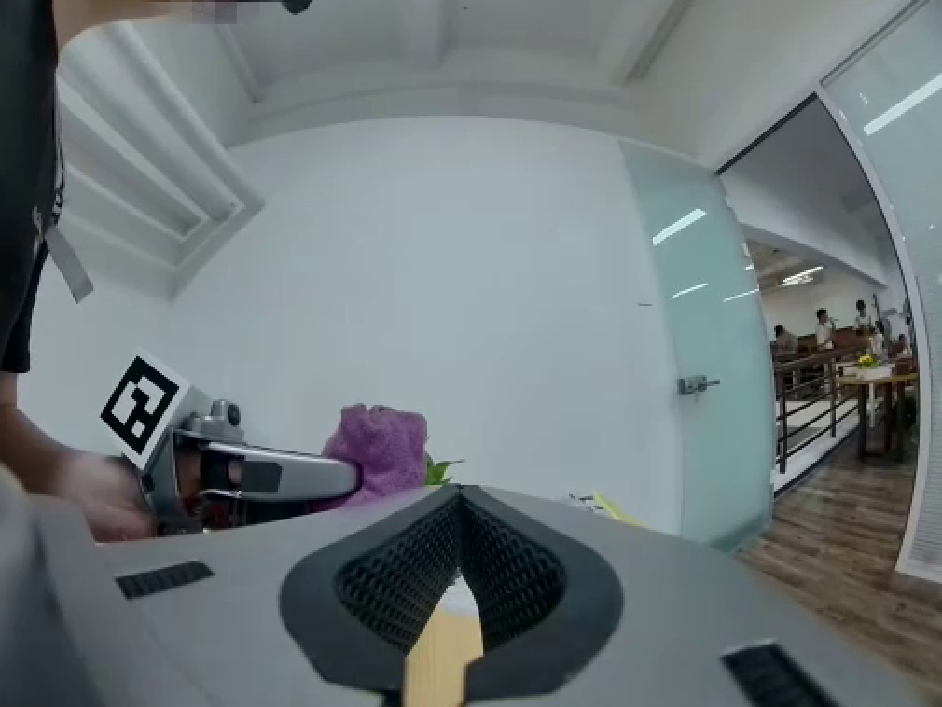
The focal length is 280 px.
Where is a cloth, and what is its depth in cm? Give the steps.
Position in the image: (381, 439)
Endpoints: (332, 457), (424, 457)
Span in the image = 424 − 332 = 92 px
Physical span ≈ 6.7 cm
Distance from the camera = focal length × physical span ÷ span in the image = 280 × 6.7 ÷ 92 = 20.4 cm
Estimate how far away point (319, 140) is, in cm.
118.2
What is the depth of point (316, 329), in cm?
108.3
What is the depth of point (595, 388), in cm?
116.5
